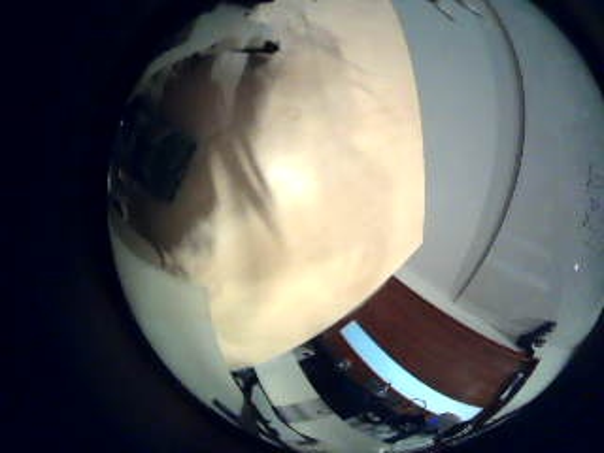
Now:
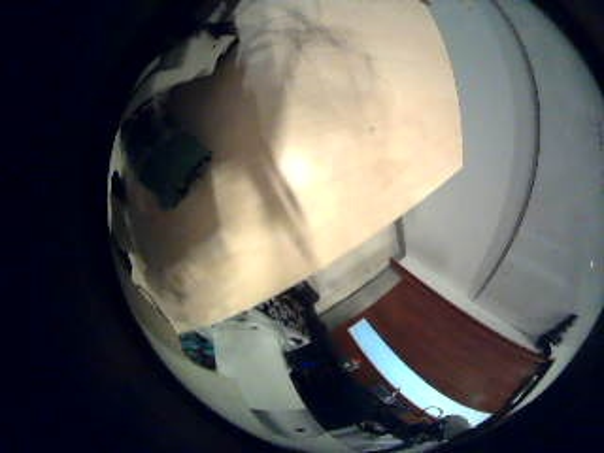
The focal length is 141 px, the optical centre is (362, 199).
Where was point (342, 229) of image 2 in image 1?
[334, 314]
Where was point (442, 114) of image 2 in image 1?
[405, 225]
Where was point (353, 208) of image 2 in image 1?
[339, 306]
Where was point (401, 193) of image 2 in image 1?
[367, 287]
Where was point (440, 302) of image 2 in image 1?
[423, 304]
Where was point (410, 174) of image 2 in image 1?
[374, 277]
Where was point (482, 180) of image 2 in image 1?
[458, 204]
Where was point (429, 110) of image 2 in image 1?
[392, 234]
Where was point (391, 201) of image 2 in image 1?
[361, 293]
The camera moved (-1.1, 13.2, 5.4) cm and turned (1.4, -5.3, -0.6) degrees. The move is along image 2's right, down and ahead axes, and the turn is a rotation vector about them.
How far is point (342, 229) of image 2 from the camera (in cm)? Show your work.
Match in image 1: (334, 314)
Lens distortion: too large to triangulate
Depth ~ 9.6 cm
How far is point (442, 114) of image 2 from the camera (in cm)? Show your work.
Match in image 1: (405, 225)
Lens distortion: too large to triangulate
Depth ~ 12.4 cm
